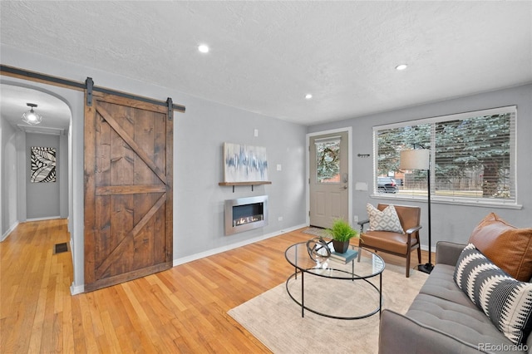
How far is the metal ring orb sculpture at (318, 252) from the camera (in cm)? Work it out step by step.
Edge pixels: (318, 236), (318, 267)
True span ≈ 32.6 cm
Span in the image = 267 − 236 = 31 px
Focal length ≈ 220 px
Distance from the camera = focal length × true span ÷ span in the image = 220 × 32.6 ÷ 31 = 231.4 cm
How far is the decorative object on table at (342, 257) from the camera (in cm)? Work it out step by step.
Edge pixels: (330, 259), (358, 254)
True span ≈ 28.6 cm
Span in the image = √((358 − 330)² + (259 − 254)²) = 28 px
Distance from the camera = focal length × true span ÷ span in the image = 220 × 28.6 ÷ 28 = 224.7 cm
